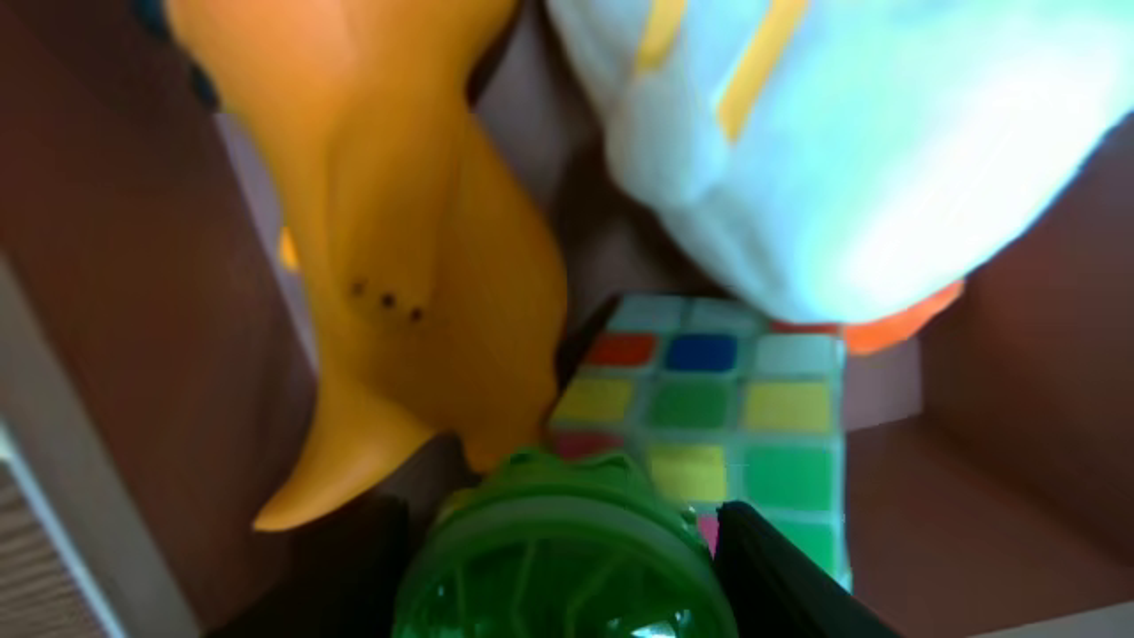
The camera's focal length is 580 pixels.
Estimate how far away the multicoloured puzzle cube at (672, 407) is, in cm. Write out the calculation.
Actual size ≈ 5.7 cm
Opposite edges: (575, 378), (843, 460)
Size in pixels = √((843 - 575)² + (460 - 378)²) = 280 px
Depth = focal length × actual size / size in pixels = 580 × 5.7 / 280 = 11.8 cm
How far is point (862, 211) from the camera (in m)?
0.10
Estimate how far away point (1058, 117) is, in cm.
9.0
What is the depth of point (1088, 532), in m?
0.13
